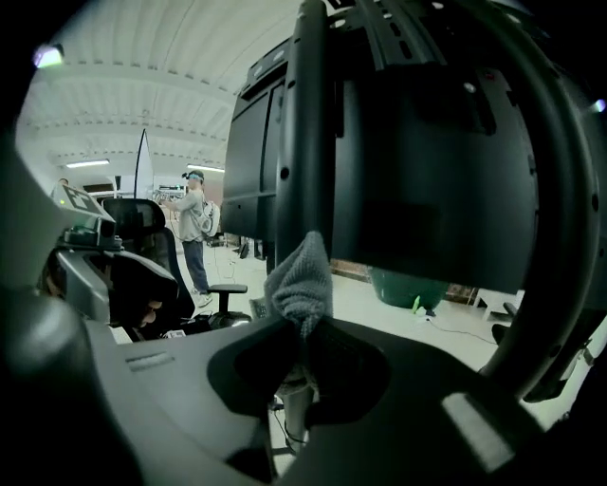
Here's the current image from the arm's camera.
1. Which is at a greater distance from the camera, point (335, 293) or the cloth @ (302, 274)? Answer in a sentence.
Of point (335, 293) and the cloth @ (302, 274), the one sitting further away is point (335, 293).
2. I need to know if the TV @ (428, 180) is closer than 5 centimeters to the camera.
No
3. Checking: how far is the cloth @ (302, 274) from the TV @ (428, 180)? A rough figure will do. Answer in a sentence.
As the crow flies, the cloth @ (302, 274) to the TV @ (428, 180) is 16 centimeters.
4. When you look at this picture and think about how far things are from the camera, which would you say is nearer, point (365, 279) or point (313, 256)? Answer in a sentence.
Comparing point (365, 279) with point (313, 256), the nearer to the camera is point (313, 256).
5. Point (330, 232) and point (353, 252): which of them is farther from the lens? Answer in a sentence.
Comparing how far point (330, 232) and point (353, 252) are from the camera, the farther is point (353, 252).
